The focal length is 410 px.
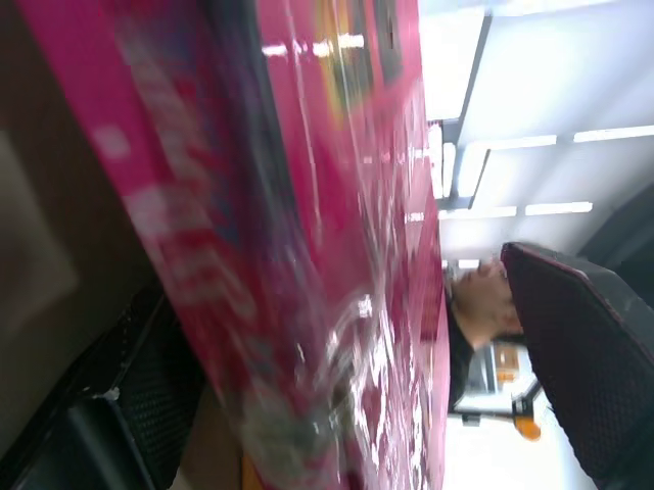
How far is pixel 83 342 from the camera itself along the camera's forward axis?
6.4cm

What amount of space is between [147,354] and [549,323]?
0.076m

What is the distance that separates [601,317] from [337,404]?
4.5 centimetres

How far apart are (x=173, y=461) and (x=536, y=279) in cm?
8.0

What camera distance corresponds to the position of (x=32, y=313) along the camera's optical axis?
62 mm

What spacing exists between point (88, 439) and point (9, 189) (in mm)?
40

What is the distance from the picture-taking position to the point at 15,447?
5.5 centimetres

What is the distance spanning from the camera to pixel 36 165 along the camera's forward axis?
65mm

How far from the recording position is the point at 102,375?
2.40 inches

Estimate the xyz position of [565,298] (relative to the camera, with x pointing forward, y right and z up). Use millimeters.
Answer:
(74, 44, -10)

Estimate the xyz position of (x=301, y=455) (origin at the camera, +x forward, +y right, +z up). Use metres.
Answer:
(0.064, -0.004, -0.033)

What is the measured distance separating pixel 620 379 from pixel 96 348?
8.2 centimetres

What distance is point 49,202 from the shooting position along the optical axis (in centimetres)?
6.7

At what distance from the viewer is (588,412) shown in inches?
2.70

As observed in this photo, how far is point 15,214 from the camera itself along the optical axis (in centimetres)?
6.2

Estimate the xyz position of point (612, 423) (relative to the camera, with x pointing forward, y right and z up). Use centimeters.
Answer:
(6.2, 4.4, -2.8)

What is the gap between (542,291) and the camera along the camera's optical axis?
0.274 feet
